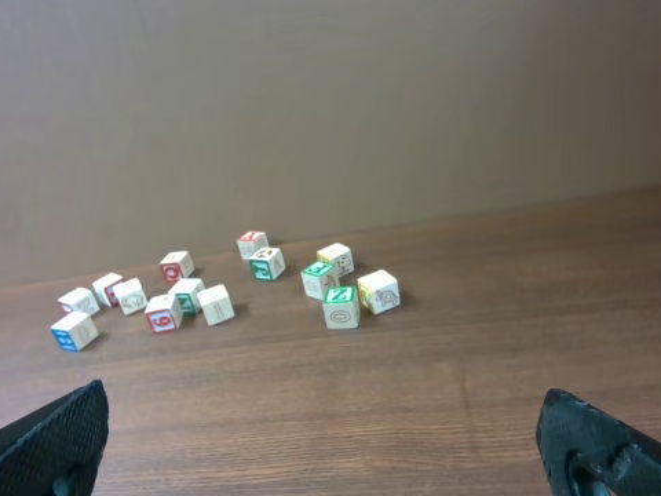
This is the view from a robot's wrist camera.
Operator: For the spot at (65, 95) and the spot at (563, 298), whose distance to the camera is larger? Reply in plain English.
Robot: As for the spot at (65, 95) and the spot at (563, 298), the farther away is the spot at (65, 95).
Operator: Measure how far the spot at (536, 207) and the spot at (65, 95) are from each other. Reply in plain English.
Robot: The distance separating the spot at (536, 207) and the spot at (65, 95) is roughly 62.9 centimeters.
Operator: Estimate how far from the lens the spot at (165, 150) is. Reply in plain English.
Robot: The distance from the camera to the spot at (165, 150) comes out to 59.1 centimeters.
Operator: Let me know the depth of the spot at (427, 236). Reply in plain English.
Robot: The photo places the spot at (427, 236) at a depth of 57.9 centimeters.
